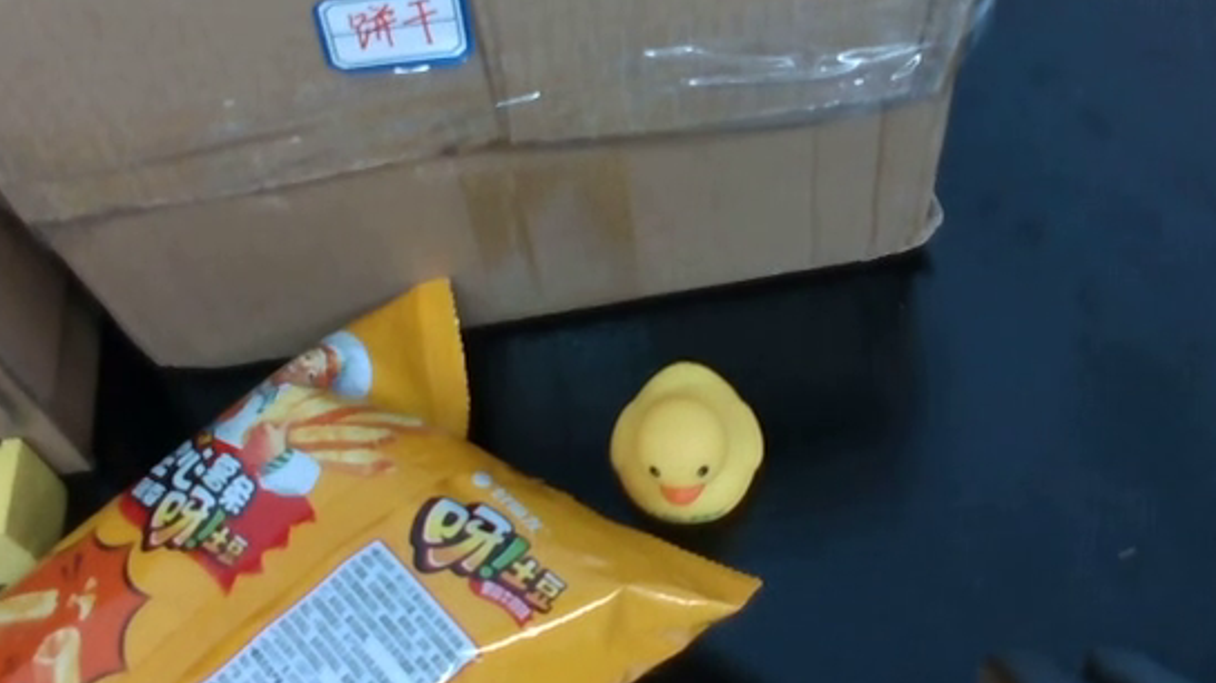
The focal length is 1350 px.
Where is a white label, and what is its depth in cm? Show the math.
Location: (396, 30)
Endpoints: (323, 40), (466, 19)
Size in pixels = √((466 − 323)² + (40 − 19)²) = 145 px
Actual size ≈ 3.7 cm
Distance from the camera = focal length × actual size / size in pixels = 1350 × 3.7 / 145 = 34.4 cm
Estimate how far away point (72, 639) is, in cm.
37.3
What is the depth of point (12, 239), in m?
0.44
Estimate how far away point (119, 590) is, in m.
0.38
